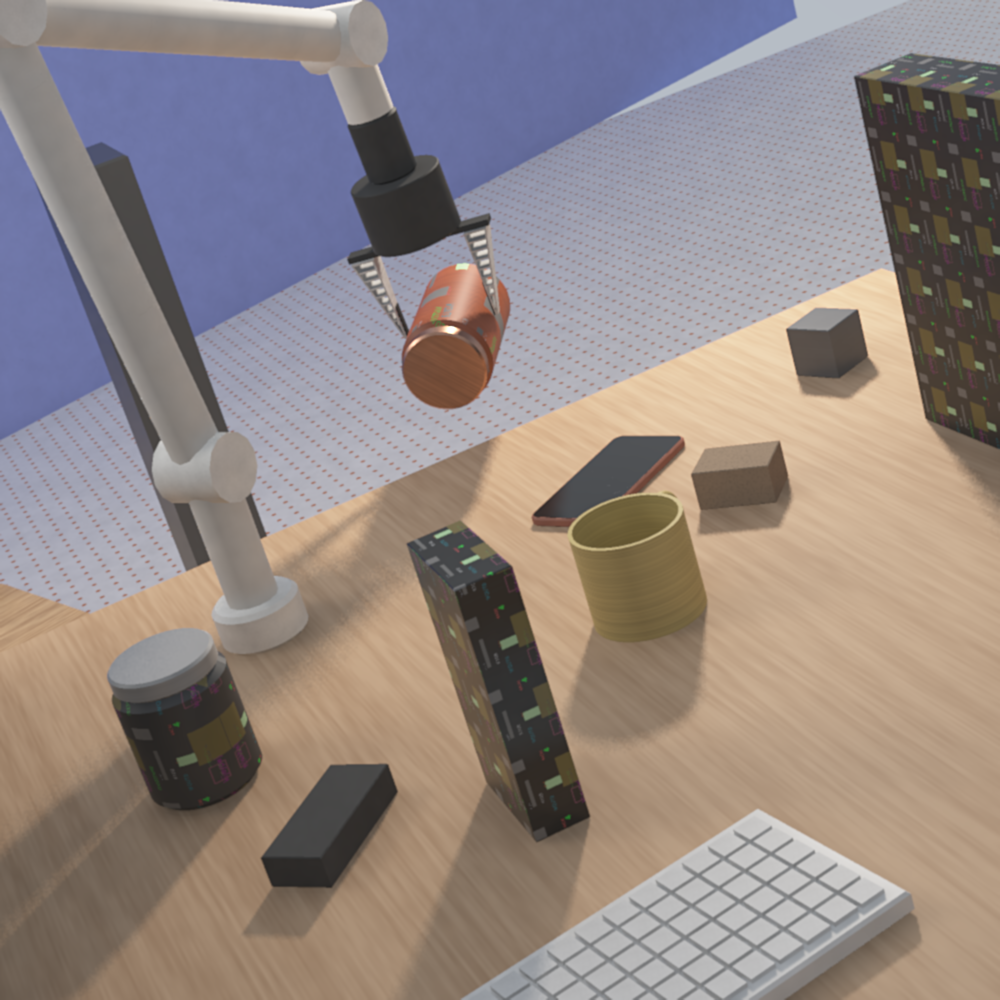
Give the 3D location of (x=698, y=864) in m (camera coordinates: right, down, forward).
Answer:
(0.112, 0.205, 1.116)

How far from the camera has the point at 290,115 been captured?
223.04 inches

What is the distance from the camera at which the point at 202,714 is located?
4.377 ft

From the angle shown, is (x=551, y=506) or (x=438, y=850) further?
(x=551, y=506)

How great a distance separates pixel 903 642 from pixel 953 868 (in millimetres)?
249

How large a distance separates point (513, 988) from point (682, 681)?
1.077ft

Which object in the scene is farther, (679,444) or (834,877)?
(679,444)

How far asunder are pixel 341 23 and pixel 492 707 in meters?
0.71

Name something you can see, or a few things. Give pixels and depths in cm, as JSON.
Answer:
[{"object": "jar", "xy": [184, 719], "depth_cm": 132.9}]

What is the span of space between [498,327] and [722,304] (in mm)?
2877

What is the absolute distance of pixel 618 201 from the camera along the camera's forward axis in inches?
220.12

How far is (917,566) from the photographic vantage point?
1388 millimetres

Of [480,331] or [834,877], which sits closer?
[834,877]

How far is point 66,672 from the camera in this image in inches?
63.91

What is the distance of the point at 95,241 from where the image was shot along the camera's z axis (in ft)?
4.62

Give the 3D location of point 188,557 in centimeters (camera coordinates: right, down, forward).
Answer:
(-50.4, 9.3, 320.7)

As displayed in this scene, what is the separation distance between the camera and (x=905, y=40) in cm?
631.3

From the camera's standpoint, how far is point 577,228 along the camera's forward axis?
5.47m
